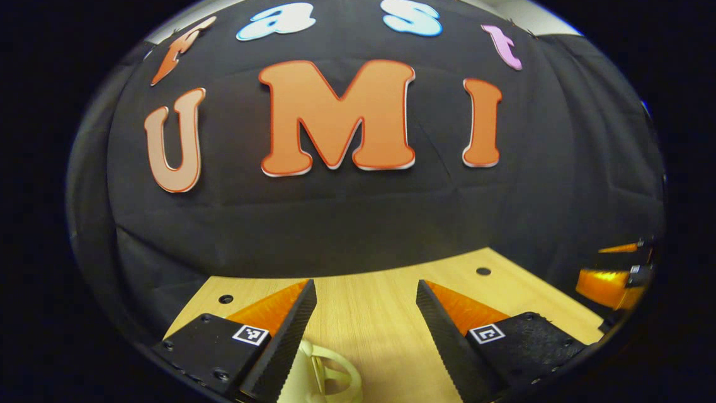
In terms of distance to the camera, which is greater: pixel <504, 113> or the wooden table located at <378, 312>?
wooden table located at <378, 312>
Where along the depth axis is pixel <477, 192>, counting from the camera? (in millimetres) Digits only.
430
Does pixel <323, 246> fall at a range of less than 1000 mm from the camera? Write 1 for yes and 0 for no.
1
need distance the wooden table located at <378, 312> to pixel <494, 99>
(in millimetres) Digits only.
730
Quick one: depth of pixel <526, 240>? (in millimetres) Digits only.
509
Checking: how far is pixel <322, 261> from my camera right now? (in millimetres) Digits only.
454
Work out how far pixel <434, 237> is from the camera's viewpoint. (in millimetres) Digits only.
461
